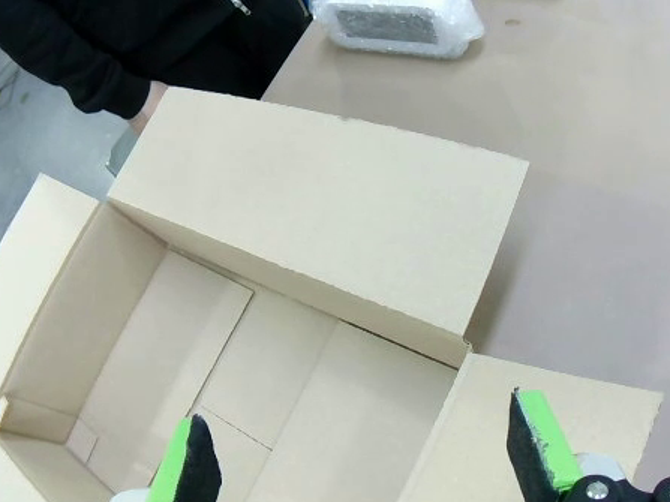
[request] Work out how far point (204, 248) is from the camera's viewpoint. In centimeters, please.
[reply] 45.1 cm
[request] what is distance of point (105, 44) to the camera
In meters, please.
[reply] 0.664 m
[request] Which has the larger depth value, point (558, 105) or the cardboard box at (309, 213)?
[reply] point (558, 105)
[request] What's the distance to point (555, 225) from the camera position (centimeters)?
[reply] 42.4 cm
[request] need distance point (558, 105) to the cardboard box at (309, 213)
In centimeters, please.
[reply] 26.7 cm
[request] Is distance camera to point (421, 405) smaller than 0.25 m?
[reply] no
